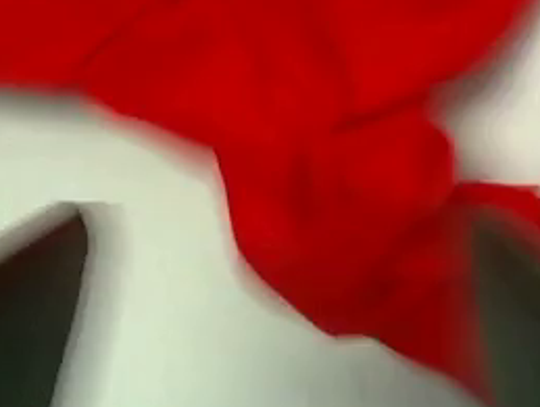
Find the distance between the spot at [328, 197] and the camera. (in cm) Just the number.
22.8

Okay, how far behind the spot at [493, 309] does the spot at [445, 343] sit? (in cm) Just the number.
9.5

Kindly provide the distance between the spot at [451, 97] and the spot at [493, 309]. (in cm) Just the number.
10.9

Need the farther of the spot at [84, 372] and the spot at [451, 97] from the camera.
spot at [84, 372]

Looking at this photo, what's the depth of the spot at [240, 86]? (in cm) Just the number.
23.8

